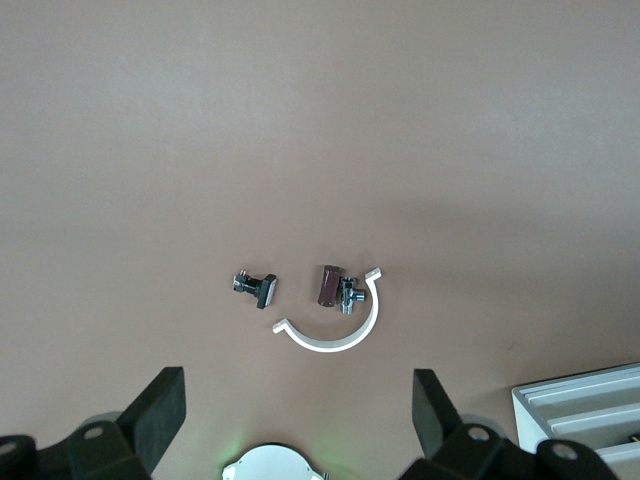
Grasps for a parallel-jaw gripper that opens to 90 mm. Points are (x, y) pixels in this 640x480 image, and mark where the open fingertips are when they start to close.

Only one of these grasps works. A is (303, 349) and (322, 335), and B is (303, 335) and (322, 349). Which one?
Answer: A

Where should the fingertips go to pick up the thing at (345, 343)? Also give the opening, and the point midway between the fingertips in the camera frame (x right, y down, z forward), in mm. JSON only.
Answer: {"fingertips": [[350, 320], [363, 346]], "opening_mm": 53, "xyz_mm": [56, 149, 646]}

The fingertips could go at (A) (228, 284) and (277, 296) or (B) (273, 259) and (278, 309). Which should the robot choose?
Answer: A

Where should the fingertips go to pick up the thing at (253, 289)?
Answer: [[259, 264], [263, 314]]

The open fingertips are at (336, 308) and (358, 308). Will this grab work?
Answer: Yes

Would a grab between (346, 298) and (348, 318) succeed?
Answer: No

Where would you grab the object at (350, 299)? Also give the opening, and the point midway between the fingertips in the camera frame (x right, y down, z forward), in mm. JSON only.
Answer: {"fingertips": [[330, 309], [350, 270]], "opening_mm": 74, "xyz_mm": [28, 74, 626]}

